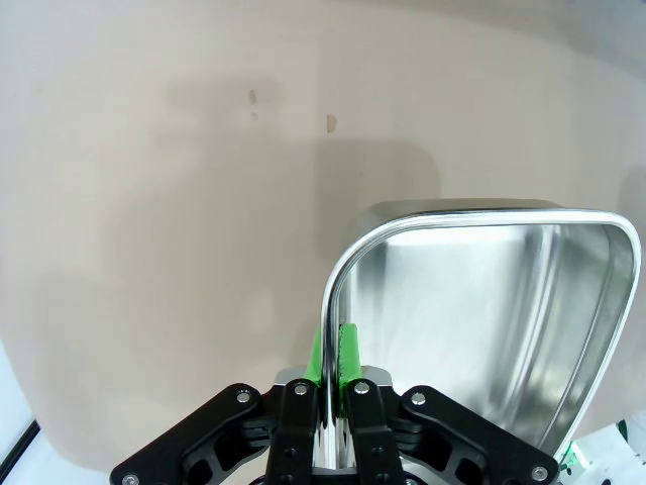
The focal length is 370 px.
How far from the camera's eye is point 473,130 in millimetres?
260

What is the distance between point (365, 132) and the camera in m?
0.26

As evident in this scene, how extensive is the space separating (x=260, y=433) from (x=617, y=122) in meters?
0.39

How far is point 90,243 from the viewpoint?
0.880 feet

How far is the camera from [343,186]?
0.27m

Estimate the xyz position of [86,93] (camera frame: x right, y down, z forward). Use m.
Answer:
(-0.187, -0.122, 0.230)

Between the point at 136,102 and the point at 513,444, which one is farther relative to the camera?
the point at 136,102

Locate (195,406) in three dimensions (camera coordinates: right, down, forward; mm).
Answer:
(-126, 157, 324)

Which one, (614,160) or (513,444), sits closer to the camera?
(513,444)

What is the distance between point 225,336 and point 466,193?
0.766 feet

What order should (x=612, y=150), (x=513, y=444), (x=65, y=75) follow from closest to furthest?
1. (x=513, y=444)
2. (x=65, y=75)
3. (x=612, y=150)

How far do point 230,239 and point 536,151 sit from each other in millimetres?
264

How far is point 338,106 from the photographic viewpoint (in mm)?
250

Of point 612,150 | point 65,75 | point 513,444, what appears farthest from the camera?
point 612,150

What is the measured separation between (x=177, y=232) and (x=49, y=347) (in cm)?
20.6

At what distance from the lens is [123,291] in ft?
0.93

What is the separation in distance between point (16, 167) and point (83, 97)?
0.318 ft

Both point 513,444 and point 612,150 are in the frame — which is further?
point 612,150

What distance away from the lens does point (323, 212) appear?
27.4 centimetres

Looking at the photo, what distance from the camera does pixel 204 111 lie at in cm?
24.5

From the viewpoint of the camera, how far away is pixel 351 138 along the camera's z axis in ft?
0.85

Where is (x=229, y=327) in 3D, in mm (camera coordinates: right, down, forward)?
(-79, 68, 300)
